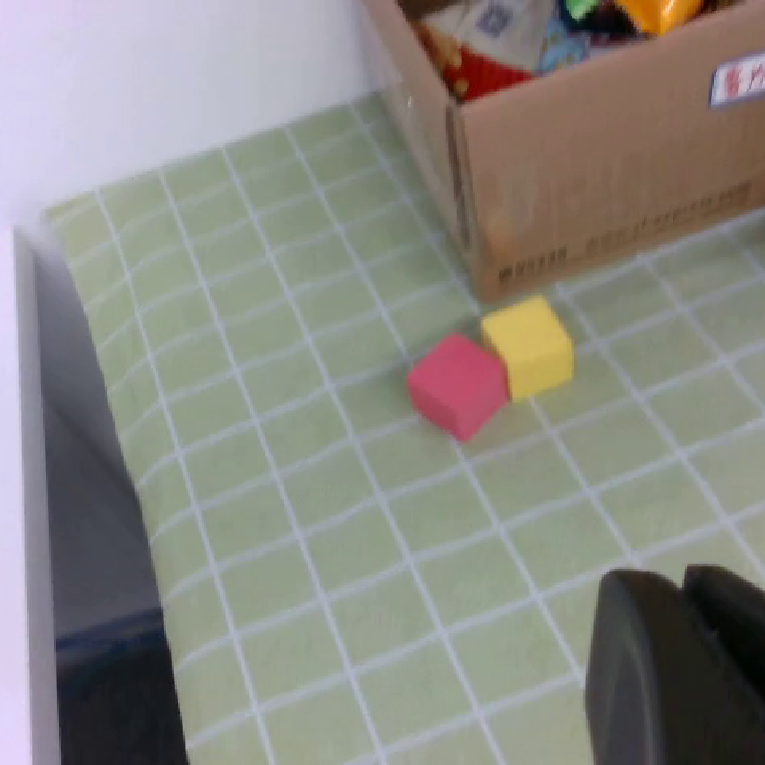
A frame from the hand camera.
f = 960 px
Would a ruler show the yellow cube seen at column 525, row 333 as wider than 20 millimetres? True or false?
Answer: true
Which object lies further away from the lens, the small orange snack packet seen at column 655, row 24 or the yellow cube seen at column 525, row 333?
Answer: yellow cube
